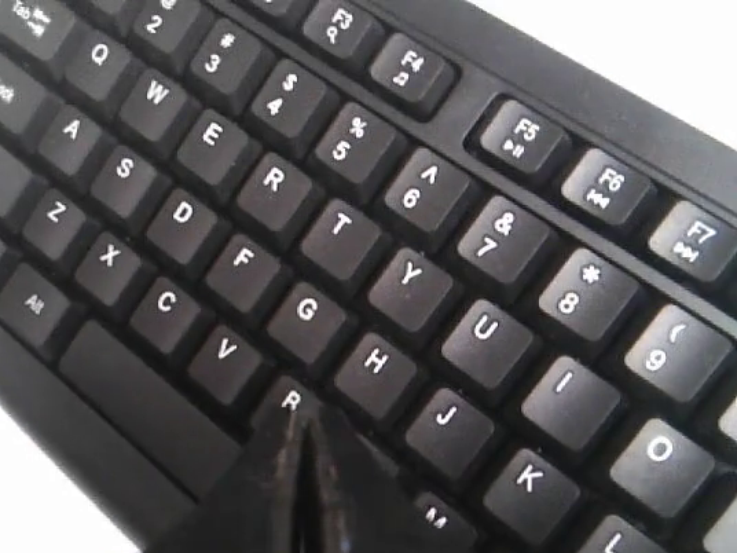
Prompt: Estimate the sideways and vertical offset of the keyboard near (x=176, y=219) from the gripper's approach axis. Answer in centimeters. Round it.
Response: Move 3cm left and 4cm up.

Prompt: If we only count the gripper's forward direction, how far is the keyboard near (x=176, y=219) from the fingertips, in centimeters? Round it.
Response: 6cm more.

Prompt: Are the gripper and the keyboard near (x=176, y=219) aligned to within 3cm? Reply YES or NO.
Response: NO

